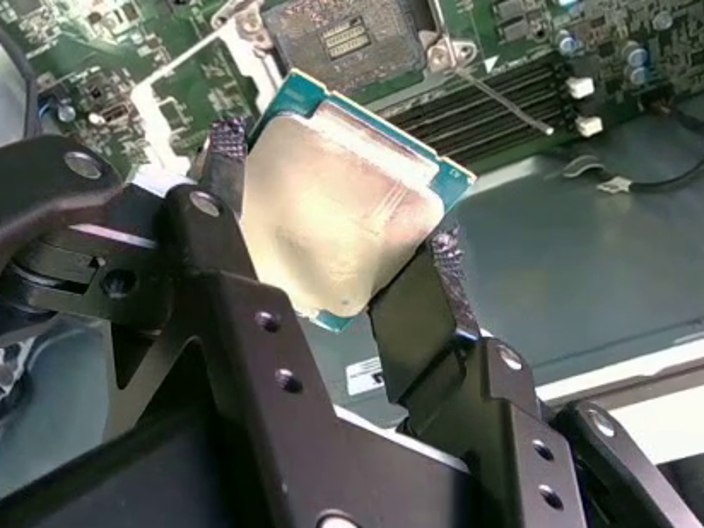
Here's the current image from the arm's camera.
**Question:** Camera-wise, the thin locking lever at (498, 94) or the cpu at (335, 209), which is closer? Reply in plain English.
**Answer:** For the thin locking lever at (498, 94) versus the cpu at (335, 209), closer to the camera is the cpu.

**Question:** What's the 3D distance the surface at (248, 451) to the thin locking lever at (498, 94)? Reply in plain English.
**Answer:** The thin locking lever at (498, 94) lies at a distance from the surface at (248, 451) of about 27.8 centimetres.

**Question:** Length of the straight line joining the surface at (525, 76) and the cpu at (335, 209)? Reply in plain English.
**Answer:** In the real scene, the surface at (525, 76) and the cpu at (335, 209) are separated by 20.7 centimetres, point to point.

**Question:** What's the z-distance of the surface at (14, 176) from the camera? Reply in plain English.
**Answer:** Seen from the camera, the surface at (14, 176) lies at a depth of 8.8 centimetres.

**Question:** Distance of the surface at (264, 252) from camera < 19 centimetres? (yes/no)
**Answer:** yes

**Question:** Distance of the surface at (264, 252) relative to the surface at (158, 129)? Reply in plain English.
**Answer:** Between the surface at (158, 129) and the surface at (264, 252), the distance is 14.7 centimetres.

**Question:** In this picture, how far from the camera is the surface at (144, 361)? Reply in plain English.
**Answer:** Looking through the camera, the surface at (144, 361) is about 10.4 centimetres away.

